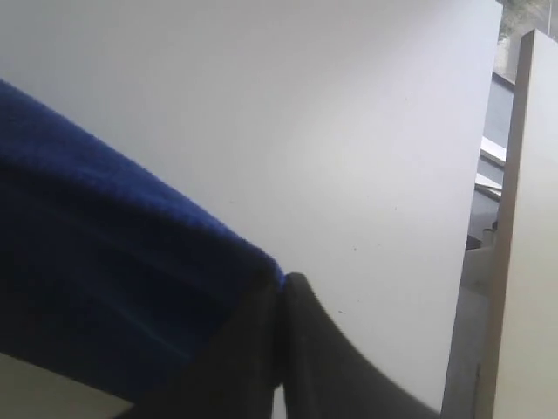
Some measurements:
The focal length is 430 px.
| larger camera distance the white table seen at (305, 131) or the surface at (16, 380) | white table seen at (305, 131) |
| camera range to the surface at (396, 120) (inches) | 19.0 |
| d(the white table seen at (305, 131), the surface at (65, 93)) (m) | 0.219 |
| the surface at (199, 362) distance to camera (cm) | 7.3 |
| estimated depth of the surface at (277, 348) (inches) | 4.0 |
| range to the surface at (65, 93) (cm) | 36.1 |
